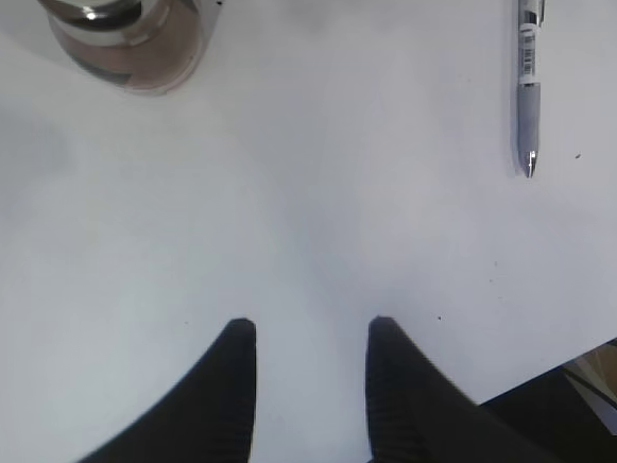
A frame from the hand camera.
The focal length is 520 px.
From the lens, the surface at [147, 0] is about 5.7 in away.
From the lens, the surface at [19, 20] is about 10.2 in away.
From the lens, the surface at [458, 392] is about 3.4 in away.
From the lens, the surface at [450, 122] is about 12.3 in away.
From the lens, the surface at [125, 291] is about 11.6 in away.
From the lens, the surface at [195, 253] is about 11.7 in away.
